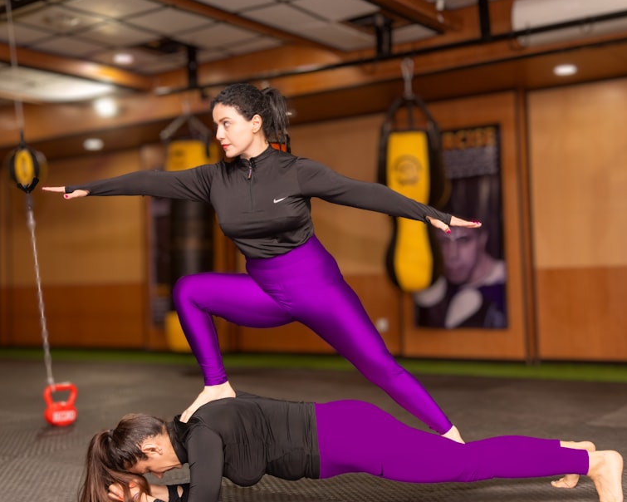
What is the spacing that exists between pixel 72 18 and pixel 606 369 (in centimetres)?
510

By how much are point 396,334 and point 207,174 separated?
5.21 meters

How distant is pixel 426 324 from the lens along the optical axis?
25.3 ft

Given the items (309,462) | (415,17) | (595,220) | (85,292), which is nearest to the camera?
(309,462)

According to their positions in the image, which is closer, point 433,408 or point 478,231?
point 433,408

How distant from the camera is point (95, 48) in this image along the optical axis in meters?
7.21

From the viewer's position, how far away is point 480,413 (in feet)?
15.8

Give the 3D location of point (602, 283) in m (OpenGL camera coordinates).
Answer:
(2.43, -0.27, -7.02)

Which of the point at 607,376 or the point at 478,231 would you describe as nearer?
the point at 607,376

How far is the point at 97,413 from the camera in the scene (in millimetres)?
5141

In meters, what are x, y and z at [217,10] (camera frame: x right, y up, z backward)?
(-0.72, 1.81, -6.13)

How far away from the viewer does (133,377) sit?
6.99 meters

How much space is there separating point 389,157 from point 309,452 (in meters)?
3.73

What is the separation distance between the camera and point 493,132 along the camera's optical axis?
735 cm

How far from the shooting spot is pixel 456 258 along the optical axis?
7.44 meters

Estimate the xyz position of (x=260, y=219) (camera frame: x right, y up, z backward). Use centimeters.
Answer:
(-19, 11, -288)

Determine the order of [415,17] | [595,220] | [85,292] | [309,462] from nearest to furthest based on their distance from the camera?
[309,462]
[415,17]
[595,220]
[85,292]

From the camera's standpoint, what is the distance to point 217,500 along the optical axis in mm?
2472

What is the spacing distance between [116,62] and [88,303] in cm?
361

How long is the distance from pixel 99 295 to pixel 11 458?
6.36 meters

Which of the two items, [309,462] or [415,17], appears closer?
[309,462]

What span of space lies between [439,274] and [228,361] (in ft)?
9.36

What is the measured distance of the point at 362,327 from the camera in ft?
9.67
